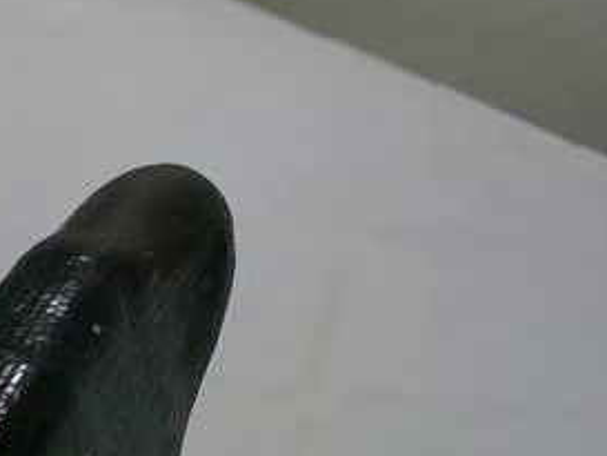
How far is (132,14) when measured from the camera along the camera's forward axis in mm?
817

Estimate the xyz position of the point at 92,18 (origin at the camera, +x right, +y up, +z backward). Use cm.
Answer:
(-18.3, 18.6, -82.6)

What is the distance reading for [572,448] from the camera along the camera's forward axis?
29.2 cm

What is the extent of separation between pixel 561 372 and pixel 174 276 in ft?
0.884

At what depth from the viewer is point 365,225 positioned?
42.4cm

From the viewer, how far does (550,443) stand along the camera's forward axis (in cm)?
29.3

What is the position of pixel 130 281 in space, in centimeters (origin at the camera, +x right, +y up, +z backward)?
(-1.4, -0.4, -7.8)

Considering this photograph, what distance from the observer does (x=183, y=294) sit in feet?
0.291

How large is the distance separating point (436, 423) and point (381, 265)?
105 millimetres

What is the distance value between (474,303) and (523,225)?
0.085m

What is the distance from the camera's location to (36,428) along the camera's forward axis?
0.065 meters

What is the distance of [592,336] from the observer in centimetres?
35.3

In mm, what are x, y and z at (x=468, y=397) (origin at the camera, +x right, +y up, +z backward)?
(57, -58, -314)

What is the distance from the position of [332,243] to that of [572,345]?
115 millimetres

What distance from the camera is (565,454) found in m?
0.288

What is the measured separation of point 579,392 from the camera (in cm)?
32.0
